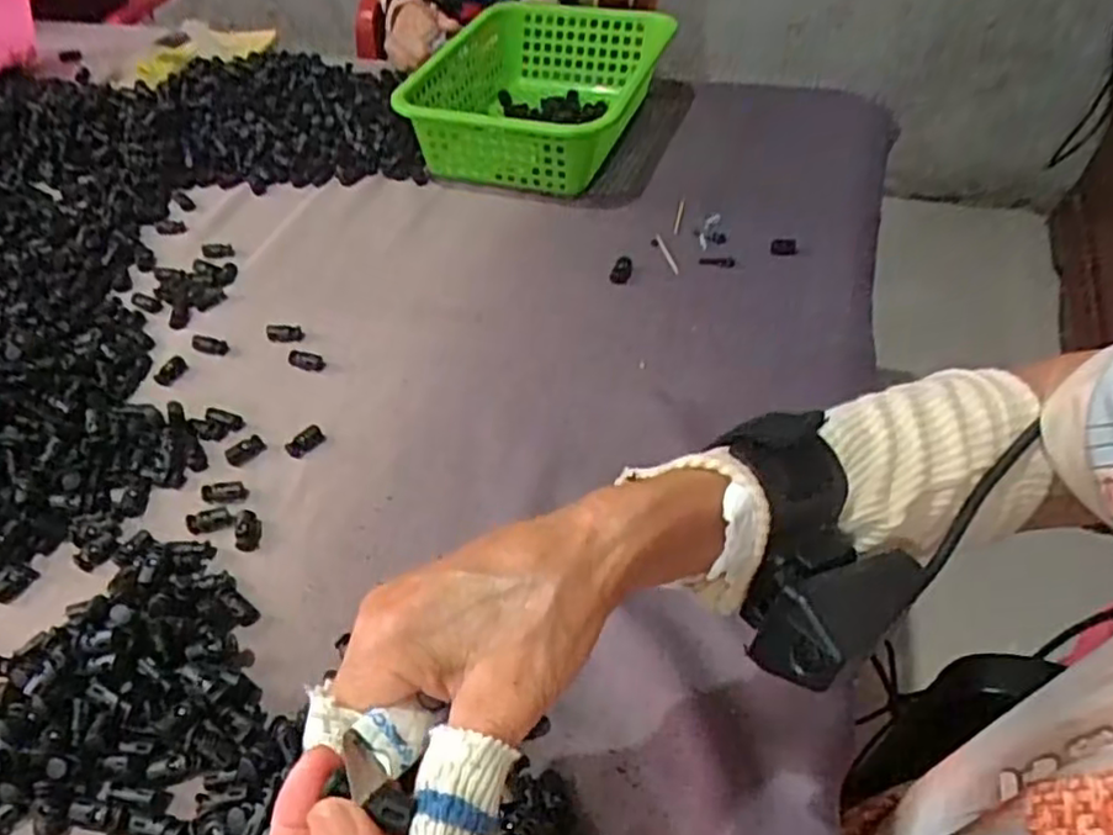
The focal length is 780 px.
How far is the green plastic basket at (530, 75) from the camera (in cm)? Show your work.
Edge pixels: (390, 100), (644, 100)
Physical span: about 26.6 cm
Span in pixels = 644 - 390 = 254 px
Distance from the camera = focal length * physical span / span in pixels = 780 * 26.6 / 254 = 81.7 cm
